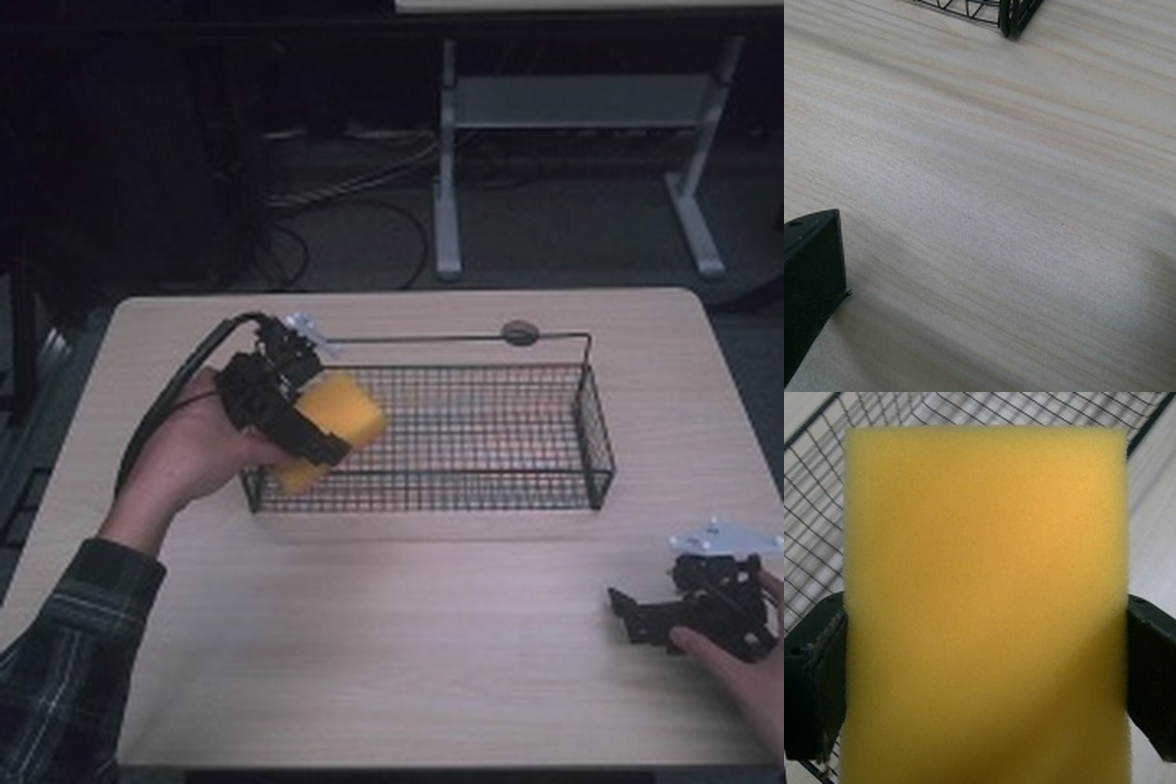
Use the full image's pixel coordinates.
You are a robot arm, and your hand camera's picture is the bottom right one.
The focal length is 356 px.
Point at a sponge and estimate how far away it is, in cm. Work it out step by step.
Location: (987, 605)
Edge pixels: (846, 605), (1126, 605)
Apparent span = 1126 − 846 = 280 px
True span ≈ 6.3 cm
Distance from the camera = focal length × true span / apparent span = 356 × 6.3 / 280 = 8.0 cm
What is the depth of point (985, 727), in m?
0.08
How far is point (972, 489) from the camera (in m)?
0.07
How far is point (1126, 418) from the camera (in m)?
0.27
